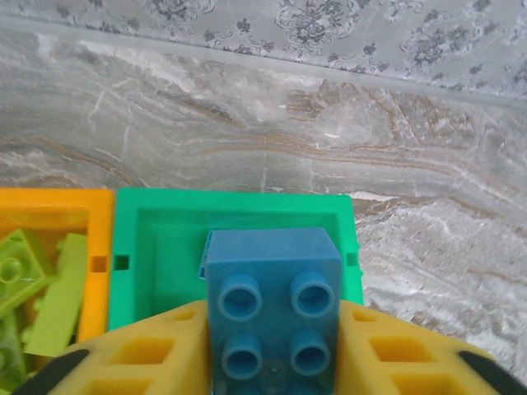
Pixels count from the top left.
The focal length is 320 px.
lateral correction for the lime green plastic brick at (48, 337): left
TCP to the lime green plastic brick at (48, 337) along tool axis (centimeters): 5
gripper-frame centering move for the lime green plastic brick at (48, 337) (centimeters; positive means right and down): (-12, 7)
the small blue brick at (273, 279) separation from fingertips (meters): 0.03
